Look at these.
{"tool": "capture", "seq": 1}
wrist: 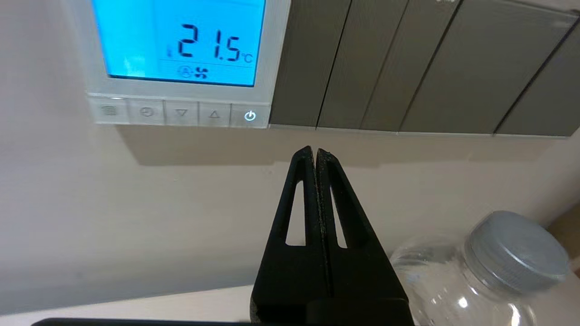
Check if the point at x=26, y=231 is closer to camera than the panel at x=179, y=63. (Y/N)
N
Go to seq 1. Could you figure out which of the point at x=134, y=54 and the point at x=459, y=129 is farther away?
the point at x=459, y=129
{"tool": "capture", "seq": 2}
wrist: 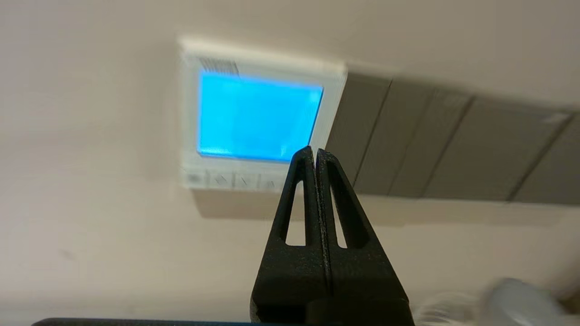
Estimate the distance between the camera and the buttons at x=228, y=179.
~18.6 cm
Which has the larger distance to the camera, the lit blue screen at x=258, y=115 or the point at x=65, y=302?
the point at x=65, y=302
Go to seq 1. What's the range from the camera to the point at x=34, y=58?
~13.2 cm
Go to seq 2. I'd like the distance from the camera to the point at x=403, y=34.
~16.6 cm
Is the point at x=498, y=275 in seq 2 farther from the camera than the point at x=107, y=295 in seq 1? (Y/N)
Y
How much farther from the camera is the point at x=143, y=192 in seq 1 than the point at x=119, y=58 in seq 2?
4.6 cm
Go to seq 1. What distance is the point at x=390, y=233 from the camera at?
~31.1 cm
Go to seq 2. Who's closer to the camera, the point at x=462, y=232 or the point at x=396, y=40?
the point at x=396, y=40
